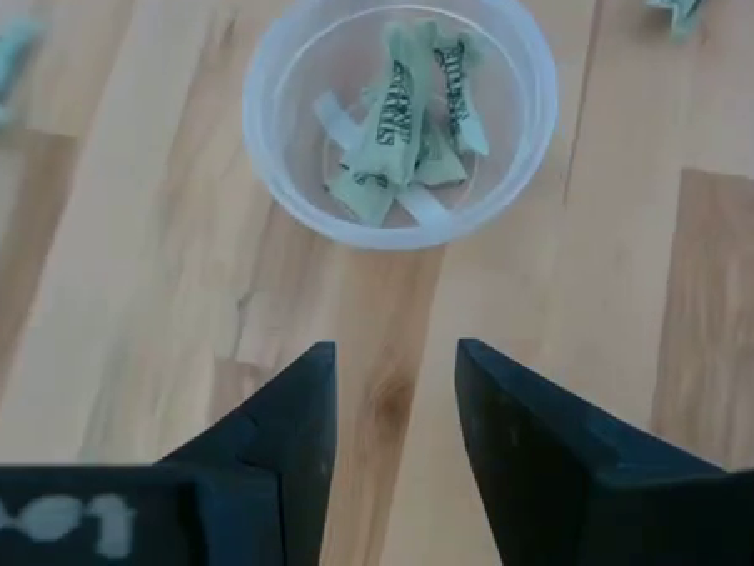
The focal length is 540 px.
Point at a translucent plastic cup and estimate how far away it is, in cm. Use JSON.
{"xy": [321, 50], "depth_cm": 21.2}
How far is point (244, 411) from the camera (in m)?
0.07
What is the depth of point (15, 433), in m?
0.23
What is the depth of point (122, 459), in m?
0.22
